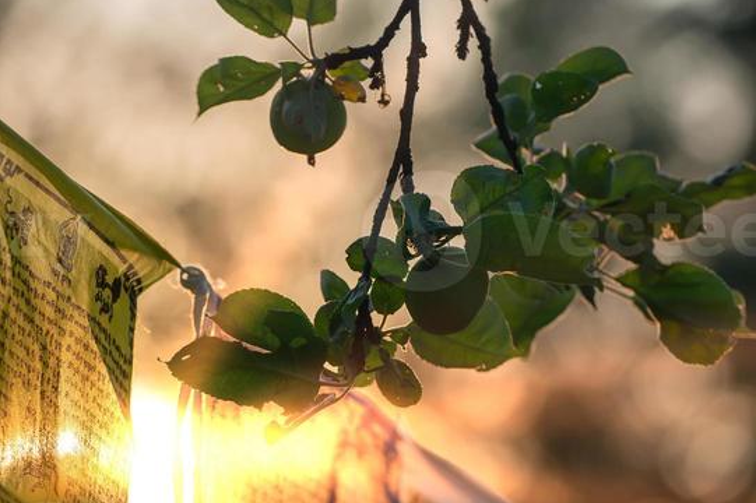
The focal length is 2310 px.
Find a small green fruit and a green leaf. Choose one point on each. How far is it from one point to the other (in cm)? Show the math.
Small green fruit: pixel (445, 292), depth ≈ 82.2 cm
Green leaf: pixel (250, 373), depth ≈ 85.3 cm
Gap across the image ≈ 7.6 cm
Depth gap = 85.3 − 82.2 = 3.1 cm
Distance = √(gap across the image² + depth gap²) = √(7.6² + 3.1²) = 8.2 cm
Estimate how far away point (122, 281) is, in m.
0.960
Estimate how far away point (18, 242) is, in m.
0.877
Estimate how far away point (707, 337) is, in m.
0.935
